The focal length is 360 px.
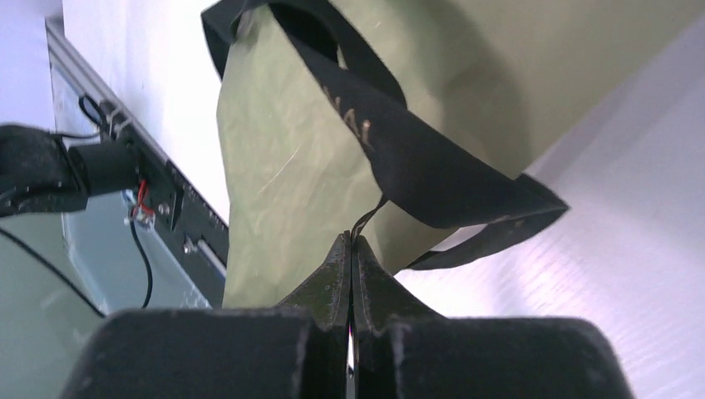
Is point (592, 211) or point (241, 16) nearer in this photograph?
point (592, 211)

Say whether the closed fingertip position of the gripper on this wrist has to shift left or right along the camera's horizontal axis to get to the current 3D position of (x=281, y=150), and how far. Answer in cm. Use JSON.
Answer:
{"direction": "left", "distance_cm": 4.3}

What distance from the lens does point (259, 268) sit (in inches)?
10.38

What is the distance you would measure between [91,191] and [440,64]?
0.41 meters

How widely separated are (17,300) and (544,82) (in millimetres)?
1382

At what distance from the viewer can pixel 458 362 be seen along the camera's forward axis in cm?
3.0

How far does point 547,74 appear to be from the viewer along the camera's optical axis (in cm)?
13.7

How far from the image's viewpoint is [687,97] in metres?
0.13

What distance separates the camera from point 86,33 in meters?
0.46

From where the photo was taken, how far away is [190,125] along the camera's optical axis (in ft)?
1.18

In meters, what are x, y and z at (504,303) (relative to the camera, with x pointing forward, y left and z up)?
(0.198, -0.082, -0.058)

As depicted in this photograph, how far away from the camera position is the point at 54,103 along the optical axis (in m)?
0.61

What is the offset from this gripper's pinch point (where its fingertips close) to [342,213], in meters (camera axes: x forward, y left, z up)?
(0.051, 0.005, 0.009)

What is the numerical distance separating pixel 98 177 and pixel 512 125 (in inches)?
16.89

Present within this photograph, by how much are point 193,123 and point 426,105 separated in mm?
284

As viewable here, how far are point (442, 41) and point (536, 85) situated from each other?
1.60 inches

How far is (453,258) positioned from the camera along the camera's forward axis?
0.20 m

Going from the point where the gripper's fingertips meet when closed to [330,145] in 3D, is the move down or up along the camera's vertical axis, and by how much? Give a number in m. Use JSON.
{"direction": "up", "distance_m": 0.046}

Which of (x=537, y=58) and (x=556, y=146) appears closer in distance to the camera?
(x=537, y=58)

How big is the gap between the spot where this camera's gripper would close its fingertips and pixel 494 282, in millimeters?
97

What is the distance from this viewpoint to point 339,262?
10.9 cm

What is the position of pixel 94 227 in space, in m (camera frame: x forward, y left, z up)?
(0.647, 0.476, -0.050)

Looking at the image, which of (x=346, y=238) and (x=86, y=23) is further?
(x=86, y=23)

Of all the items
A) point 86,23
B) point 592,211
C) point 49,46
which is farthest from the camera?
point 49,46

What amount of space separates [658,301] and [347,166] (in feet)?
0.50

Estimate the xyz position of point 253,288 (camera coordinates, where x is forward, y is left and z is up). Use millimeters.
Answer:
(274, 78, -68)

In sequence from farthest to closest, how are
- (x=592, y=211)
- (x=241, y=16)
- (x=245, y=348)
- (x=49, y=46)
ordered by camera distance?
(x=49, y=46)
(x=241, y=16)
(x=592, y=211)
(x=245, y=348)
